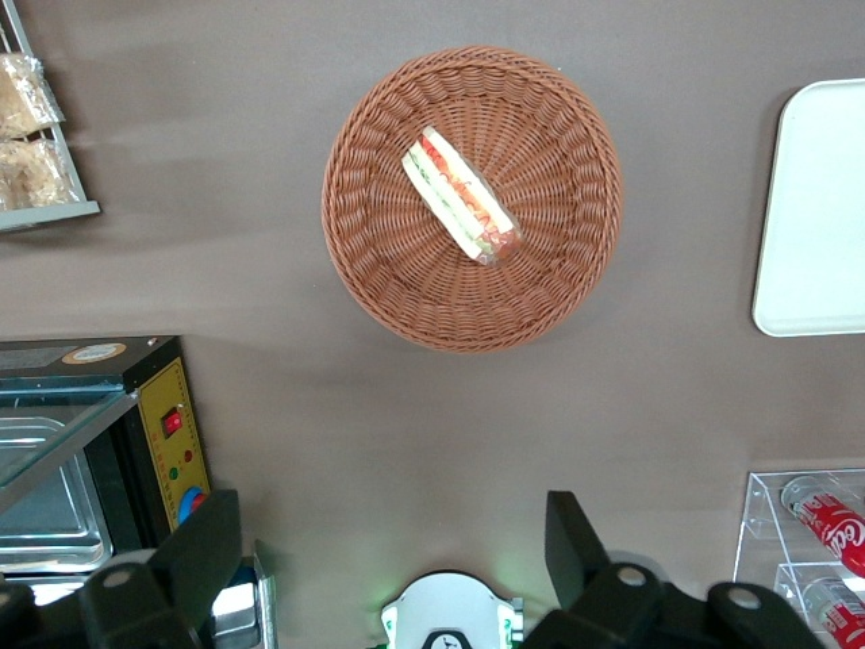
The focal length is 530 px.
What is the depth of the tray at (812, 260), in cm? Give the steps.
Physical size ≈ 26.6 cm
Edge pixels: (808, 85), (808, 334)
Apparent size = 334 - 85 = 249 px
Depth = focal length * physical size / apparent size = 530 * 26.6 / 249 = 56.6 cm
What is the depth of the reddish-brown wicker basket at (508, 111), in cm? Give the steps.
Physical size ≈ 29.1 cm
Edge pixels: (472, 47), (472, 352)
Apparent size = 352 - 47 = 305 px
Depth = focal length * physical size / apparent size = 530 * 29.1 / 305 = 50.6 cm
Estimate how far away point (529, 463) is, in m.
0.668
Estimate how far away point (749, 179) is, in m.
0.547
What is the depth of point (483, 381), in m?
0.633
